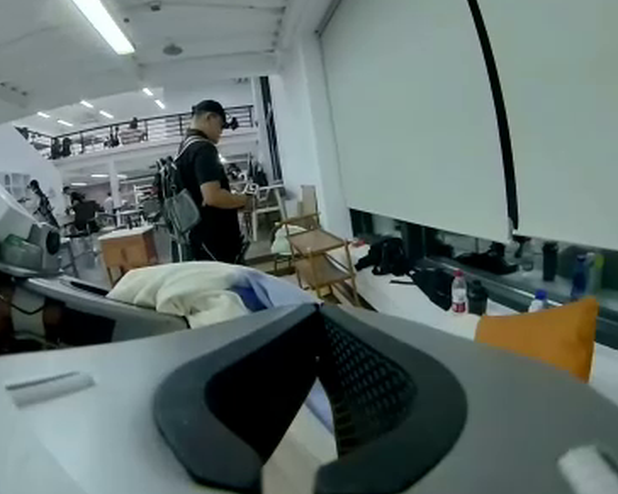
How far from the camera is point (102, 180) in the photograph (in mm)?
4224

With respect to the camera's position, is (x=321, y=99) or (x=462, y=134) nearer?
(x=462, y=134)

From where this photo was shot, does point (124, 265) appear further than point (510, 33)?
Yes

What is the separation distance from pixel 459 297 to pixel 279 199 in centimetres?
300.5

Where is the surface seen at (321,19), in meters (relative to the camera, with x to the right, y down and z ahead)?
(0.100, -2.153, 1.853)

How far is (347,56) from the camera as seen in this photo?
1688 millimetres

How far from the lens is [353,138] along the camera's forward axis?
198.7 cm

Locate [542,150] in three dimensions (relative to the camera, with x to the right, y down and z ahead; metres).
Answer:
(0.786, -0.284, 0.629)

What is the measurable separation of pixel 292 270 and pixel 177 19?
3.056 m

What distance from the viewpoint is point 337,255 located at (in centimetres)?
230.3

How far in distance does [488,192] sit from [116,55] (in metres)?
3.882

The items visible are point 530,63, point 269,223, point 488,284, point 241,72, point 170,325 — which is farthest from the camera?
point 269,223

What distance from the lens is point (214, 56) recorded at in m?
2.776

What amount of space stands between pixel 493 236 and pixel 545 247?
538 millimetres

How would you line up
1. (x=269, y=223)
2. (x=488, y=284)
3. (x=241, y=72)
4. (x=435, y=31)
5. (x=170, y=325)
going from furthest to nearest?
(x=269, y=223) → (x=241, y=72) → (x=488, y=284) → (x=435, y=31) → (x=170, y=325)

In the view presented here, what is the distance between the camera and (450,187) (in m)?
1.107

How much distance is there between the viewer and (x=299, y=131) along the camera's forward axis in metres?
2.795

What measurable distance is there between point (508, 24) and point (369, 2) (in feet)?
3.639

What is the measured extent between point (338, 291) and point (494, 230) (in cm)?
148.5

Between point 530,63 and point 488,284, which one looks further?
point 488,284

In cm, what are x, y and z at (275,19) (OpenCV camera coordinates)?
(-41.0, -247.9, 214.0)

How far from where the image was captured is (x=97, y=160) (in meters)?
4.070

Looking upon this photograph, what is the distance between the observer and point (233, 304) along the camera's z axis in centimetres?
16.1
